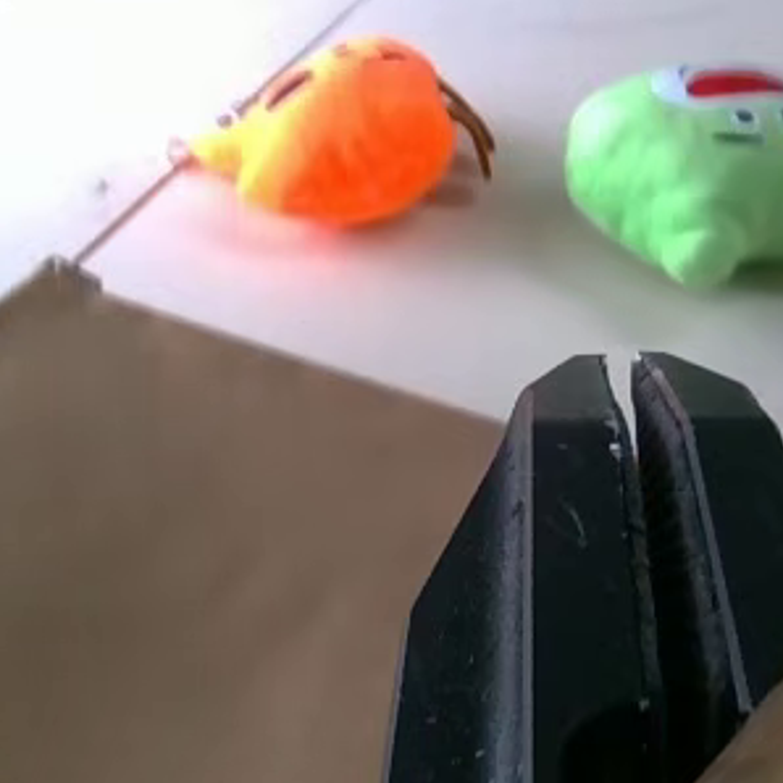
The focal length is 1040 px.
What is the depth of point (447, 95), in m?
0.366
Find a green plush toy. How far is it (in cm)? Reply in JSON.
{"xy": [715, 172], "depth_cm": 30.3}
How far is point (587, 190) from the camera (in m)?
0.318
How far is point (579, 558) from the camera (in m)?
0.065
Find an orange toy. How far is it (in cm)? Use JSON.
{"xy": [348, 140], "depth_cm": 31.7}
